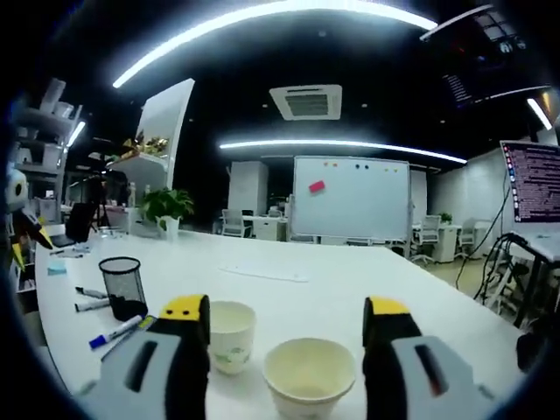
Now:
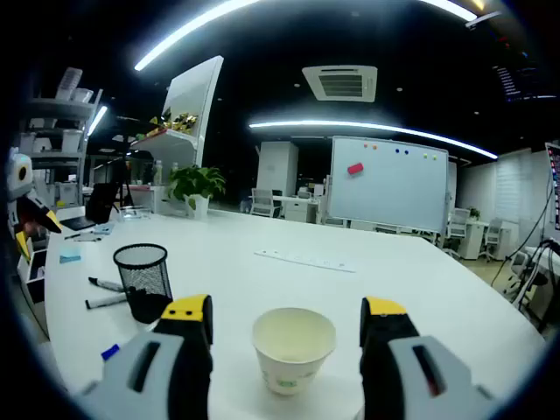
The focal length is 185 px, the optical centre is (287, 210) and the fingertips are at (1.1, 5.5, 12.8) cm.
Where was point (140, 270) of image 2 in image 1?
[121, 276]
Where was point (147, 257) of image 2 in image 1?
[128, 266]
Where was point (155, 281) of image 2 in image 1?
[132, 290]
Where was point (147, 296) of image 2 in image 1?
[126, 302]
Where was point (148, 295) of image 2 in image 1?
[127, 301]
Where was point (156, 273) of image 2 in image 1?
[132, 283]
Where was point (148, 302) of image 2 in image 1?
[128, 306]
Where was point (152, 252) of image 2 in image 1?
[131, 263]
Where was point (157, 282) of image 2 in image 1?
[134, 290]
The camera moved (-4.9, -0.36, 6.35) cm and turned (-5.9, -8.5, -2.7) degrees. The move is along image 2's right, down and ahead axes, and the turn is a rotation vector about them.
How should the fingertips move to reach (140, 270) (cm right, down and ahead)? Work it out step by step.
Match in image 1: (121, 276)
Lens distortion: too large to triangulate
Estimated depth ≈ 16.1 cm
Right of the camera ≈ -17.8 cm
Down from the camera ≈ 7.3 cm
Offset = (right, down, depth) - fingertips = (-17.8, 7.3, 16.1) - (1.1, 5.5, 12.8) = (-18.9, 1.8, 3.3) cm
Between the fingers? no
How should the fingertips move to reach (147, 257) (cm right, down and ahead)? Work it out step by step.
Match in image 1: (128, 266)
Lens distortion: too large to triangulate
Estimated depth ≈ 22.2 cm
Right of the camera ≈ -22.2 cm
Down from the camera ≈ 7.5 cm
Offset = (right, down, depth) - fingertips = (-22.2, 7.5, 22.2) - (1.1, 5.5, 12.8) = (-23.3, 2.0, 9.4) cm
Between the fingers? no
